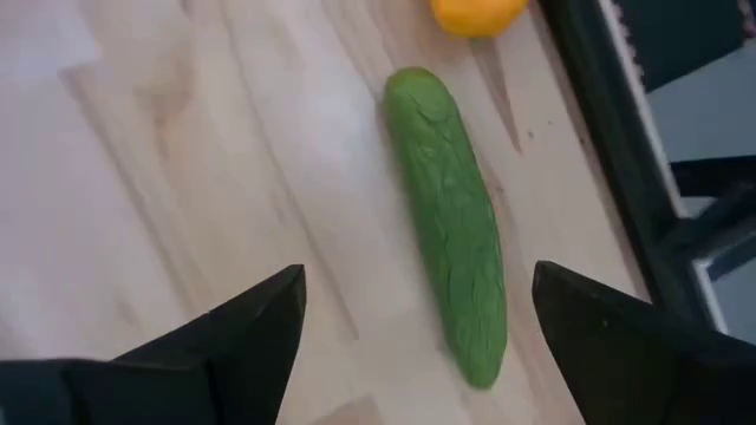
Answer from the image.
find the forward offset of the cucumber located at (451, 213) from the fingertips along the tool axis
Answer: 3.0 in
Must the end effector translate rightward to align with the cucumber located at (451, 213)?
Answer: Yep
